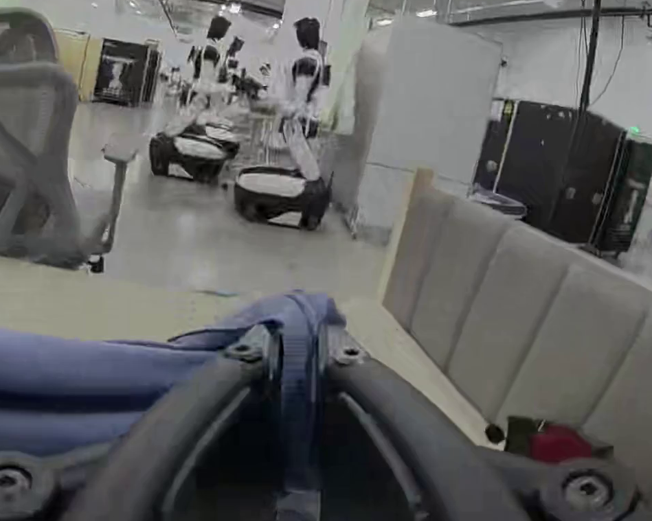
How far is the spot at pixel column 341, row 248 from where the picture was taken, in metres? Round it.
That's 2.75 metres.
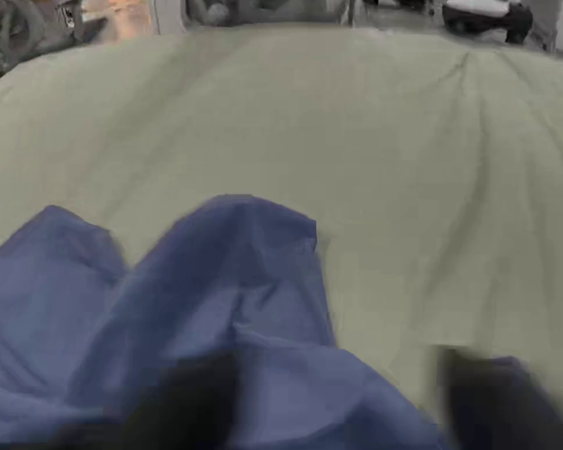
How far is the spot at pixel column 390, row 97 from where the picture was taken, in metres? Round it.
That's 0.40 metres.
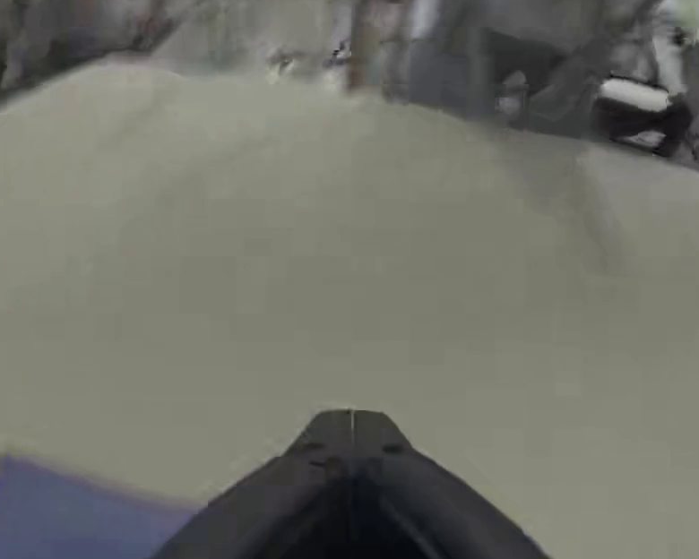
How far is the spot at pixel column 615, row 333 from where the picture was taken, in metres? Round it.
That's 0.49 metres.
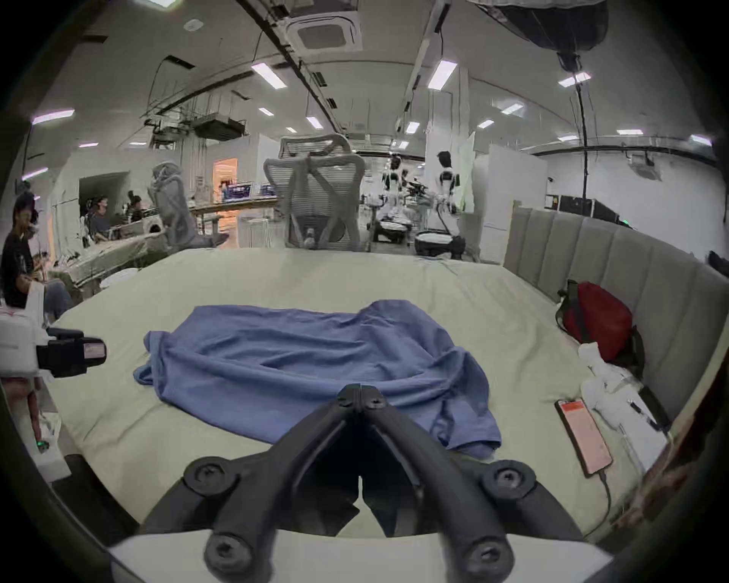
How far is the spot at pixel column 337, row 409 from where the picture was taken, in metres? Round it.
That's 0.08 metres.
